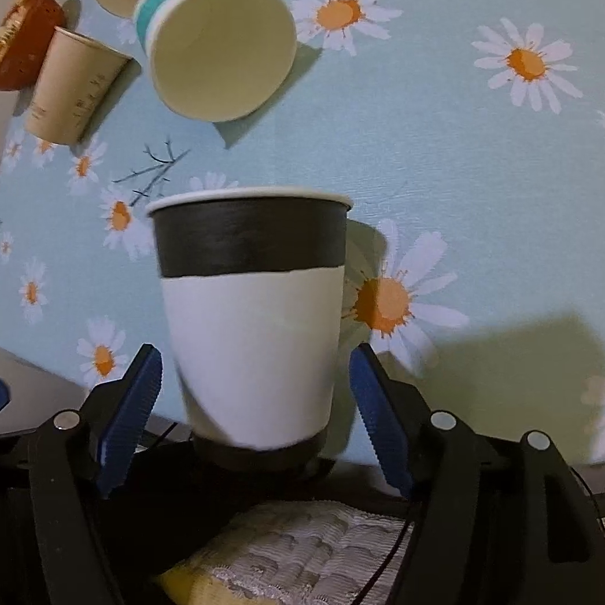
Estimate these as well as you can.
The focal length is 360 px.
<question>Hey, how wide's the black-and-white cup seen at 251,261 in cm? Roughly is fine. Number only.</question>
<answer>5</answer>
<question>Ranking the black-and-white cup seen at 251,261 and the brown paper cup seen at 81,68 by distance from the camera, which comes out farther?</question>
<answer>brown paper cup</answer>
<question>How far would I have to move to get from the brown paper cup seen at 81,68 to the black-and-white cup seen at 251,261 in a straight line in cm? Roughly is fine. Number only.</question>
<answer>22</answer>
